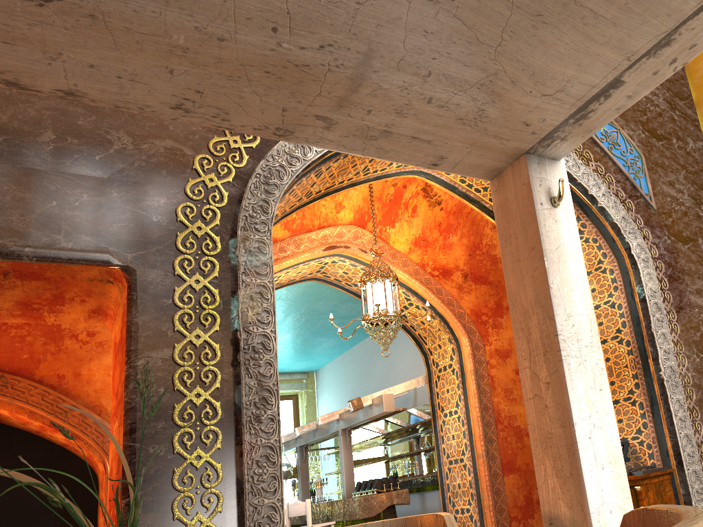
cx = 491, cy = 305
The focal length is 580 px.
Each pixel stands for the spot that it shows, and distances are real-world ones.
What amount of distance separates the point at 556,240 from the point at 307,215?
5821 mm

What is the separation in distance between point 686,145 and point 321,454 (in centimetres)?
1117

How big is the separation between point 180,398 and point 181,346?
298 mm

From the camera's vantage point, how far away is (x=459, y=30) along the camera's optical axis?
1.73 m

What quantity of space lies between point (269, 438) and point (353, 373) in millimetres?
9846

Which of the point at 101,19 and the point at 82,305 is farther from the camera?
the point at 82,305

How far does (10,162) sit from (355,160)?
235 cm

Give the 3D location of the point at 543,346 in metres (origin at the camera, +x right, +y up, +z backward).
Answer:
(0.19, -0.15, -2.17)

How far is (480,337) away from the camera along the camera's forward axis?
8.61 m

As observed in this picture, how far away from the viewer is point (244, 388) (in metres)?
3.39

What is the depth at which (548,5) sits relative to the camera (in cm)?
164

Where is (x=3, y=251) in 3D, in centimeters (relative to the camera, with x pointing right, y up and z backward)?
(-252, 28, -301)

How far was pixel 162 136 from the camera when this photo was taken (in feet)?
12.0

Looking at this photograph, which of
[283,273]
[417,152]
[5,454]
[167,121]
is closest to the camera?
[417,152]

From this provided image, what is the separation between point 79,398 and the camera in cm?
564

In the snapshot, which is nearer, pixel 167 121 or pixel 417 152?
pixel 417 152

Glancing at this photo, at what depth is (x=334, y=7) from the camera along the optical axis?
61.3 inches

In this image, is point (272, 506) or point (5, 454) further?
point (5, 454)

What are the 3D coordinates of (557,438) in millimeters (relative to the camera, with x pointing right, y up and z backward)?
(242, -474, -2089)

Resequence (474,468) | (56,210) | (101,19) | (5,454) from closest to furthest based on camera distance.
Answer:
(101,19) < (56,210) < (5,454) < (474,468)

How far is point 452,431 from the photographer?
28.0 ft

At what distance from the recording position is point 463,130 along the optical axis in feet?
6.86

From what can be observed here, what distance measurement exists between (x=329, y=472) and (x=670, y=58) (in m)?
13.7
